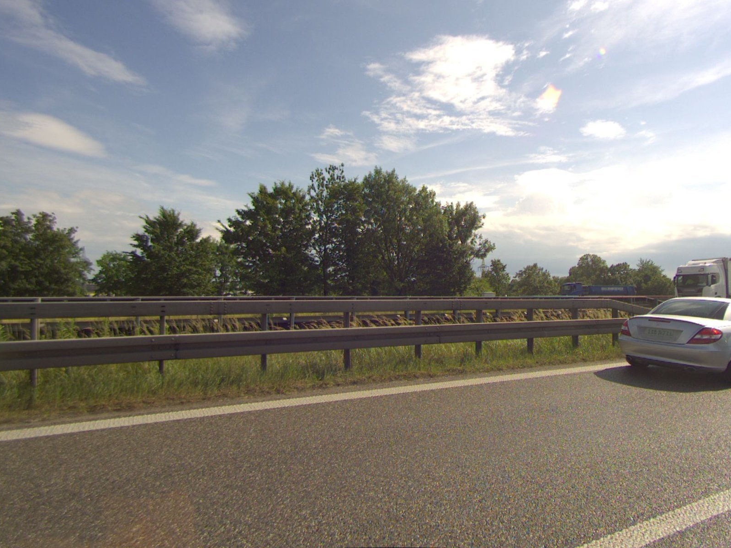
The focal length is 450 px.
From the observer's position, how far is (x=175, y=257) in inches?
1394

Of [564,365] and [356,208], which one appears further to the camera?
[356,208]

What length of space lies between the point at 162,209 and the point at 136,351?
33379mm

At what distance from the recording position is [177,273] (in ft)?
120

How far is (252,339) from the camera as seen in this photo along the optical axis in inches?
248

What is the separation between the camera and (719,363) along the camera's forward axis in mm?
6271

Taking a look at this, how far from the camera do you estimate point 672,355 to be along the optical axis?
6.46 m

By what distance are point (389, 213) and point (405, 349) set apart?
24.2m

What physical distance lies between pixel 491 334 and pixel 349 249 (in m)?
25.3

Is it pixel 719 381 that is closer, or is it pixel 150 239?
pixel 719 381

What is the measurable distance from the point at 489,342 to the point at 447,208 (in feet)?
100

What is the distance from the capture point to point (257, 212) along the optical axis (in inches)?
1255

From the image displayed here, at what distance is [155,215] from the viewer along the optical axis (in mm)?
36390

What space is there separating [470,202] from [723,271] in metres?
20.1

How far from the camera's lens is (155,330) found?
239 inches

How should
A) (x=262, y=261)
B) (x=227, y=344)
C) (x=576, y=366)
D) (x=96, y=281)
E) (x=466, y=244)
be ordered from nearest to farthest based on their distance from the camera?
(x=227, y=344), (x=576, y=366), (x=262, y=261), (x=466, y=244), (x=96, y=281)

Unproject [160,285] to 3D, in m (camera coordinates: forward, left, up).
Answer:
(37.81, 16.65, -0.93)

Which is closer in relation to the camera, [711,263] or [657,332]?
[657,332]

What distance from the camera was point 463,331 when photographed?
25.3 ft

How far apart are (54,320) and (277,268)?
2494 cm

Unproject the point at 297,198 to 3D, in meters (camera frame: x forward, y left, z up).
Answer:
(31.76, 4.73, 5.04)

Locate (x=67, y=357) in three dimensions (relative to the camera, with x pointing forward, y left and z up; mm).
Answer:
(5338, 3369, -914)

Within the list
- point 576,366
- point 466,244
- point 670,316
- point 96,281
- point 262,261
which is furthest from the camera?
point 96,281
